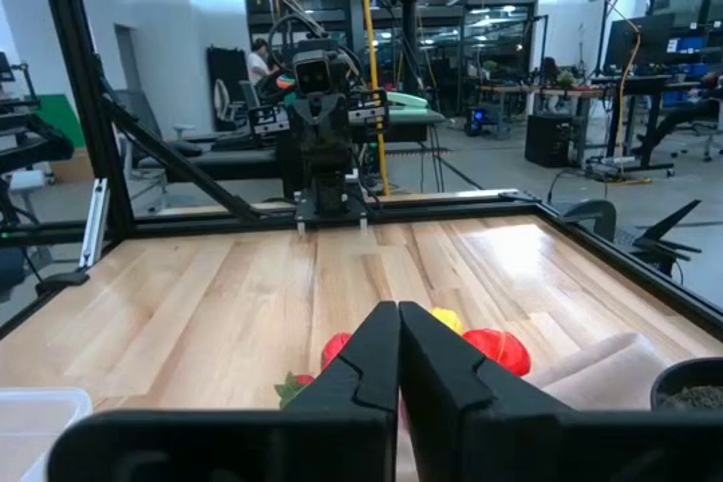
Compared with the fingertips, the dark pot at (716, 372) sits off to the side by 7 inches to the right.
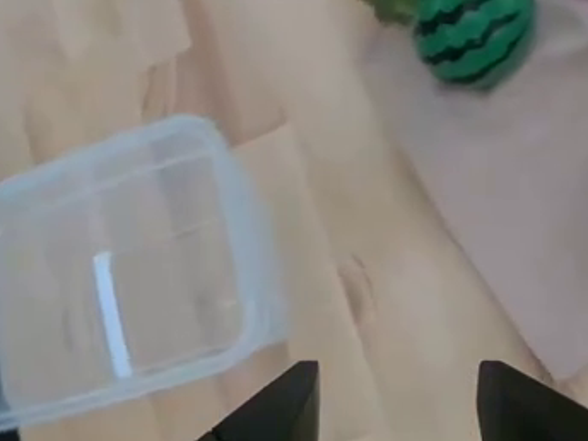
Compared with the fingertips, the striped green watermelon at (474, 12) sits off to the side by 2 inches to the right.
